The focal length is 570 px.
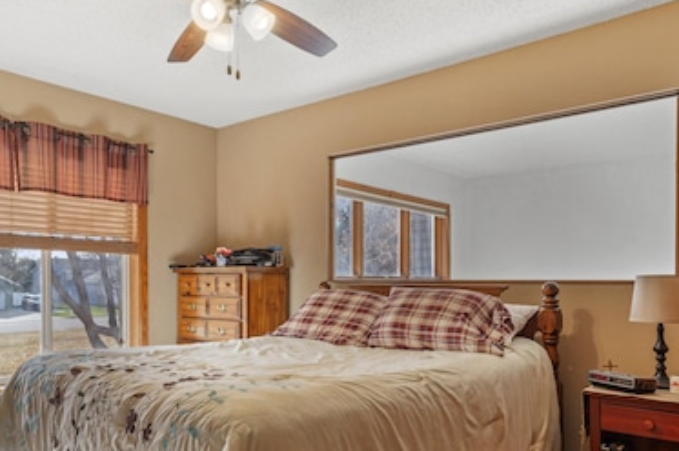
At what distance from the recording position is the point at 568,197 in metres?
3.27

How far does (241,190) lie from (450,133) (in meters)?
1.98

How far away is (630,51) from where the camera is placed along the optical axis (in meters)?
3.11

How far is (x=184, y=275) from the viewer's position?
14.8 ft

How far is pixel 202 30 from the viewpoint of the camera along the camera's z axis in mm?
2430

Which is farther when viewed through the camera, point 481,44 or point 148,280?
point 148,280

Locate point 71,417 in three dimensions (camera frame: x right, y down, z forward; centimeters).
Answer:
(-94, 67, 188)

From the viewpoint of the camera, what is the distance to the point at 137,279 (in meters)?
4.36

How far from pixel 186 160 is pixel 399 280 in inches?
85.9

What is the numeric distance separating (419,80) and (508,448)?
244 cm

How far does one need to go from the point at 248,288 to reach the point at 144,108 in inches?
67.0

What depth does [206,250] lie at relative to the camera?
4.95 m

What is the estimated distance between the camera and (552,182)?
3.33 m

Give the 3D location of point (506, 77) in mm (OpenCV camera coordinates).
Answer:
(978, -863, 3512)

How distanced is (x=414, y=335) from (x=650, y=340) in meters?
1.18

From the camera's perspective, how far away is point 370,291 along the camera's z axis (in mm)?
3863

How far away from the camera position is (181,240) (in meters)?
4.72

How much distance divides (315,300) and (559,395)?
1491mm

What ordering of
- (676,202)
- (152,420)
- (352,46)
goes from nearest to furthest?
(152,420) < (676,202) < (352,46)

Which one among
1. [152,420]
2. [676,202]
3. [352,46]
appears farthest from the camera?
[352,46]

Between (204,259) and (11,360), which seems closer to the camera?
(11,360)

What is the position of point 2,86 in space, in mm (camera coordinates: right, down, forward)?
(-2224, -912, 3696)

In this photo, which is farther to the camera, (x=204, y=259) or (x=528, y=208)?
(x=204, y=259)
